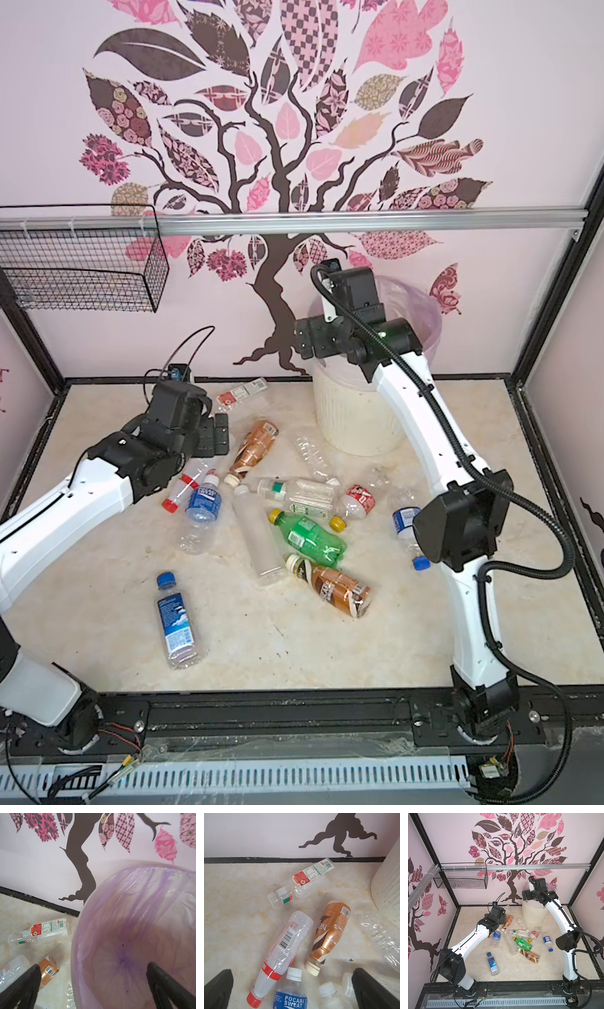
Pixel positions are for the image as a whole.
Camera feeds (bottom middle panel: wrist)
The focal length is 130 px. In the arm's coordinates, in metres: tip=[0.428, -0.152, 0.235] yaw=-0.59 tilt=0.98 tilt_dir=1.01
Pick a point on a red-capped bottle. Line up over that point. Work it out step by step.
Red-capped bottle: at (280, 953)
Spot straight below the gripper: (294, 979)
Error right in the image ≈ -0.027 m
Error up in the image ≈ 0.044 m
Image right, in the arm's axes = (cos(yaw), sin(yaw)) = (cos(-0.59), sin(-0.59)) = (0.831, -0.556)
Image up, in the arm's axes = (-sin(yaw), cos(yaw)) = (0.556, 0.831)
Move = error right × image right + error up × image up = -0.027 × (0.831, -0.556) + 0.044 × (0.556, 0.831) = (0.002, 0.052) m
Goal = tip + move = (0.428, -0.152) + (0.002, 0.052) = (0.430, -0.100) m
Distance to move = √(0.002² + 0.052²) = 0.052 m
Lined up before moving (within 0.02 m)? 0.052 ≥ 0.02, so no
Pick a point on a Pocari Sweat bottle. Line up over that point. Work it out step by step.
Pocari Sweat bottle: at (290, 1005)
Spot straight below the gripper: (294, 979)
Error right in the image ≈ -0.007 m
Error up in the image ≈ -0.036 m
Image right, in the arm's axes = (cos(yaw), sin(yaw)) = (cos(-0.59), sin(-0.59)) = (0.831, -0.556)
Image up, in the arm's axes = (-sin(yaw), cos(yaw)) = (0.556, 0.831)
Move = error right × image right + error up × image up = -0.007 × (0.831, -0.556) + (-0.036) × (0.556, 0.831) = (-0.026, -0.026) m
Goal = tip + move = (0.428, -0.152) + (-0.026, -0.026) = (0.402, -0.178) m
Distance to move = √((-0.026)² + (-0.026)²) = 0.037 m
Lined up before moving (within 0.02 m)? 0.037 ≥ 0.02, so no
